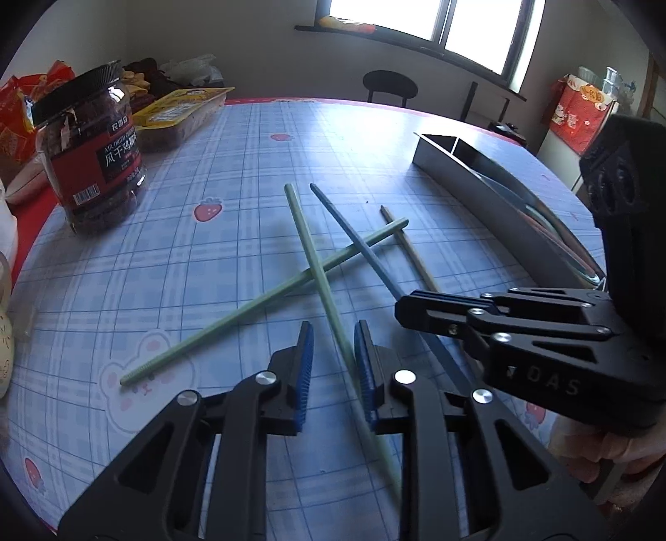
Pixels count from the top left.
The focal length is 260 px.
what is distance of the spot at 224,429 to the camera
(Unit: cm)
5.4 centimetres
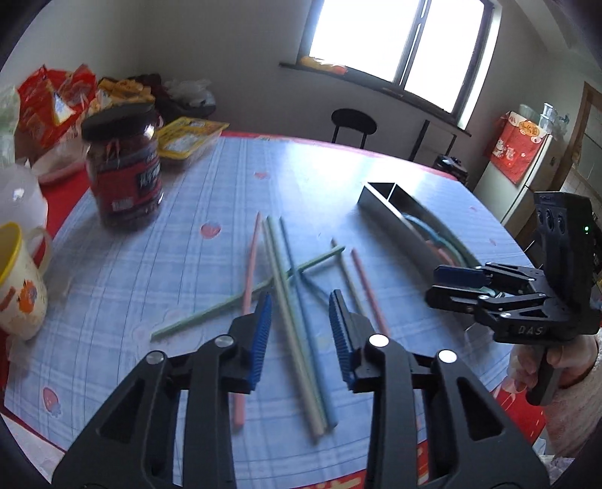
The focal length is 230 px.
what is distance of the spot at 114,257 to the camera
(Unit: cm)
19.5 centimetres
